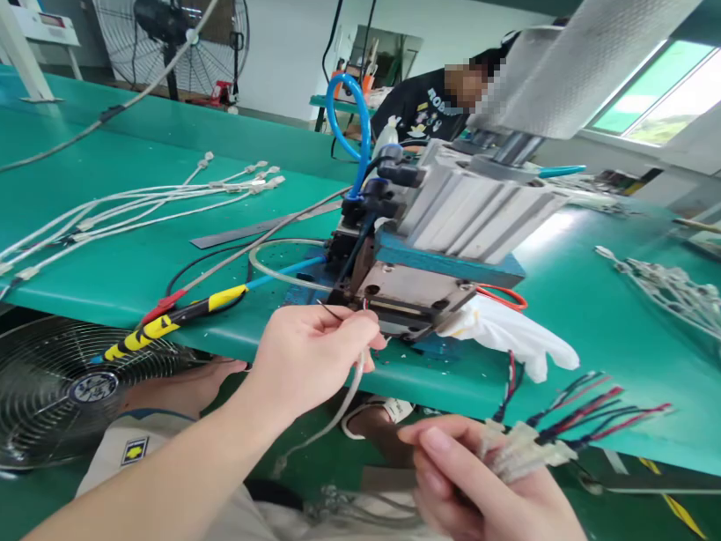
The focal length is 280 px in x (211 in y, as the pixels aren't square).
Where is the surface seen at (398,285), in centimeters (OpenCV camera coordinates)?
(2.5, 1.4, 19.7)

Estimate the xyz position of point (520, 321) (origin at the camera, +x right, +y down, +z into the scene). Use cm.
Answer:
(12.2, 5.3, 23.9)

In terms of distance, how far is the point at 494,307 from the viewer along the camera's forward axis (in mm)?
239

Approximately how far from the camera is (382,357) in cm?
26.4

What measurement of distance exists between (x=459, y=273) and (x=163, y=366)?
766 mm

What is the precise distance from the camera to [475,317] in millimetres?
229

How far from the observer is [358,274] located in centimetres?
19.5

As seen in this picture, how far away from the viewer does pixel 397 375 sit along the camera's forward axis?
25.3 cm

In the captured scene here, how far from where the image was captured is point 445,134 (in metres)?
1.29

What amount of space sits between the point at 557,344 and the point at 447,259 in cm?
16.1

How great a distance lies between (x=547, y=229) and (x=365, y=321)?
2.977 ft

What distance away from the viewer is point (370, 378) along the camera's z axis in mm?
242

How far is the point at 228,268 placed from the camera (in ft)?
1.01

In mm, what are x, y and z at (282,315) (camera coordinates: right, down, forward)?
(-54, 41, 185)

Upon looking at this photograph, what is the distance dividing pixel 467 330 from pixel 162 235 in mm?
367

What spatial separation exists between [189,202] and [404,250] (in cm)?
40.8

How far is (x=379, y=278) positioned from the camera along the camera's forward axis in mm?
193
